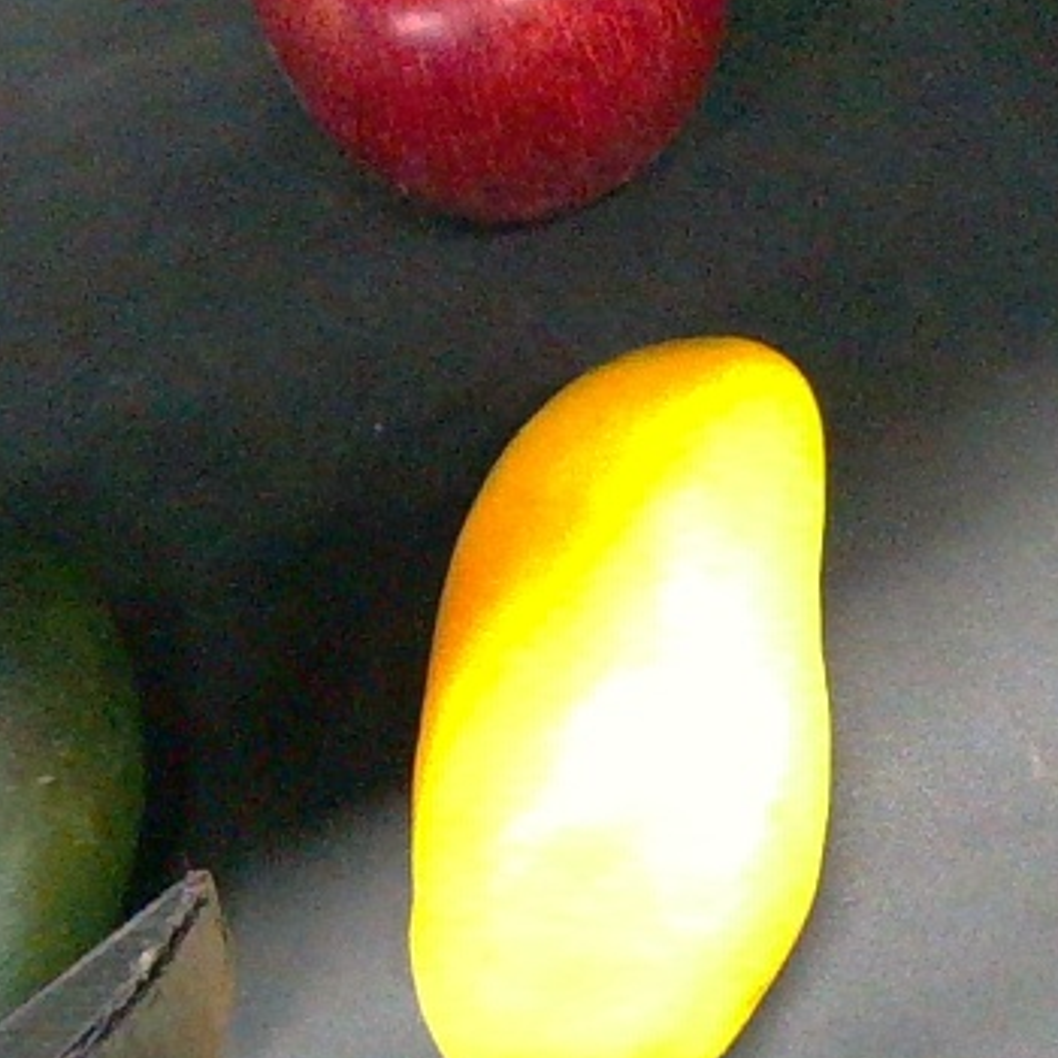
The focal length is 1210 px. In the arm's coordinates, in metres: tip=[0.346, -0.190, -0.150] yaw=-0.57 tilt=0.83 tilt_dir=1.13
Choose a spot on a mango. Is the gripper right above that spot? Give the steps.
Mango: pixel (624, 739)
Where the gripper would land: (717, 941)
Error right in the image ≈ -0.011 m
Error up in the image ≈ 0.025 m
Image right, in the arm's axes = (cos(yaw), sin(yaw)) = (cos(-0.57), sin(-0.57)) = (0.842, -0.540)
Image up, in the arm's axes = (-sin(yaw), cos(yaw)) = (0.540, 0.842)
Move = error right · image right + error up · image up = -0.011 · (0.842, -0.540) + 0.025 · (0.540, 0.842) = (0.004, 0.027) m
New position = tip + move = (0.346, -0.190) + (0.004, 0.027) = (0.350, -0.163) m
Distance to move = √(0.004² + 0.027²) = 0.027 m
Lined up (within 0.02 m)? 0.027 ≥ 0.02, so no
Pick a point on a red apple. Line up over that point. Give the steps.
Red apple: pixel (494, 28)
Where the gripper would land: (717, 941)
Error right in the image ≈ -0.029 m
Error up in the image ≈ 0.126 m
Image right, in the arm's axes = (cos(yaw), sin(yaw)) = (cos(-0.57), sin(-0.57)) = (0.842, -0.540)
Image up, in the arm's axes = (-sin(yaw), cos(yaw)) = (0.540, 0.842)
Move = error right · image right + error up · image up = -0.029 · (0.842, -0.540) + 0.126 · (0.540, 0.842) = (0.044, 0.122) m
New position = tip + move = (0.346, -0.190) + (0.044, 0.122) = (0.390, -0.068) m
Distance to move = √(0.044² + 0.122²) = 0.130 m
Lined up before moving (within 0.02 m)? 0.130 ≥ 0.02, so no
